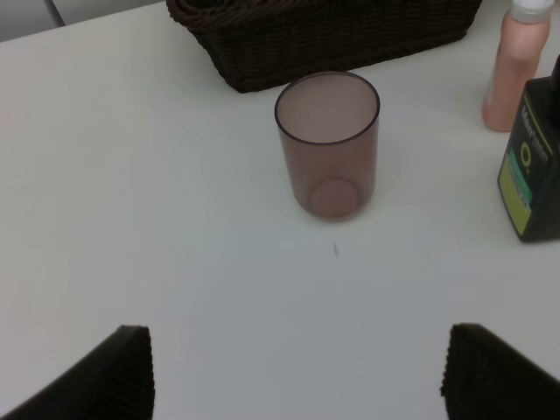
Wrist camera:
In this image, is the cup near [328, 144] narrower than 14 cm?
Yes.
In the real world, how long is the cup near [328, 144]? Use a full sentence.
Based on the photo, the length of the cup near [328, 144] is estimated at 10.5 cm.
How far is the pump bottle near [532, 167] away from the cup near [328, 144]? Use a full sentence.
The vector from the pump bottle near [532, 167] to the cup near [328, 144] has a length of 12.5 cm.
